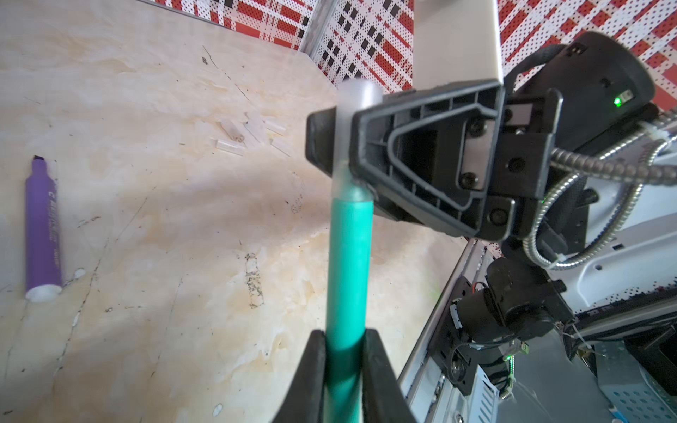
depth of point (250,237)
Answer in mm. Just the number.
273

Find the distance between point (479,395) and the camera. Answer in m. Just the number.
0.315

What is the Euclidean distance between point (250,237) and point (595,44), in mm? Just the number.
311

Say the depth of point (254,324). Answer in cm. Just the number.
22.2

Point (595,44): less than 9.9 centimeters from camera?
No.

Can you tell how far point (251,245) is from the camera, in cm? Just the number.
26.8

